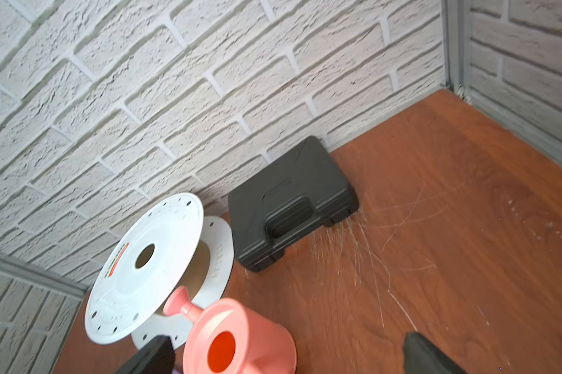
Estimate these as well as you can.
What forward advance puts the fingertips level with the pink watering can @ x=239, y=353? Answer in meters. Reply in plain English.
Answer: The approach depth from the fingertips to the pink watering can @ x=239, y=353 is about 0.108 metres.
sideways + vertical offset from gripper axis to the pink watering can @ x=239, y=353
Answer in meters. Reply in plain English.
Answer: The sideways and vertical offset from the gripper's axis to the pink watering can @ x=239, y=353 is 0.055 metres to the left and 0.159 metres down.
